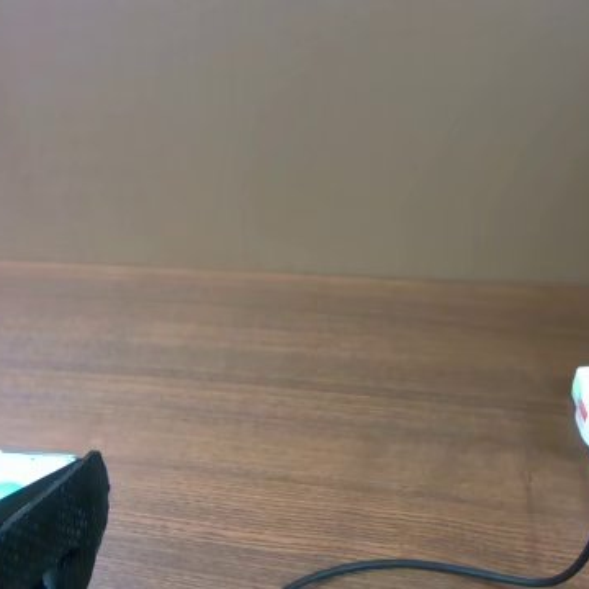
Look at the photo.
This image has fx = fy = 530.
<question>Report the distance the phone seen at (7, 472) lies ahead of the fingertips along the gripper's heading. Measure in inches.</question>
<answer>7.4</answer>
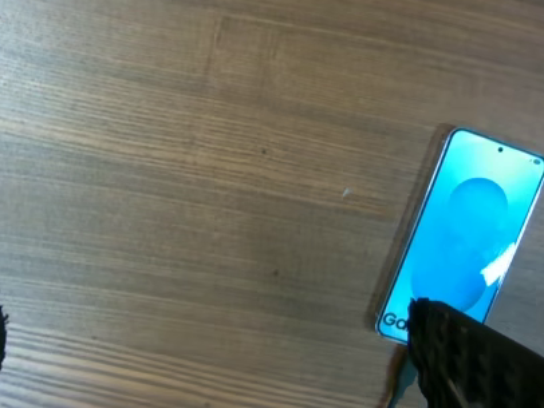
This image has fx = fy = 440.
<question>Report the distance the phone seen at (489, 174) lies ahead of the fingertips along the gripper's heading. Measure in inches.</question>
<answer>7.0</answer>
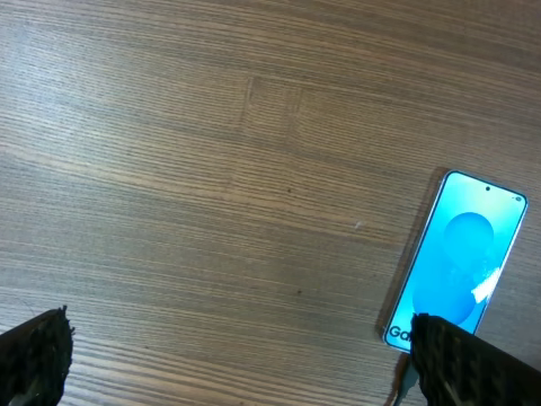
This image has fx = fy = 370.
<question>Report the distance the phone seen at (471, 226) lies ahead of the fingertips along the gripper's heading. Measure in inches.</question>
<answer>6.9</answer>
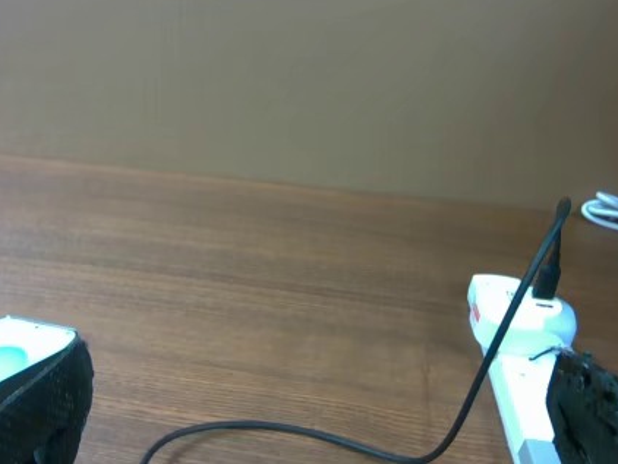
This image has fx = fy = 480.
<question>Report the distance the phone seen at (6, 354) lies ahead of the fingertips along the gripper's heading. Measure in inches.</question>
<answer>7.0</answer>
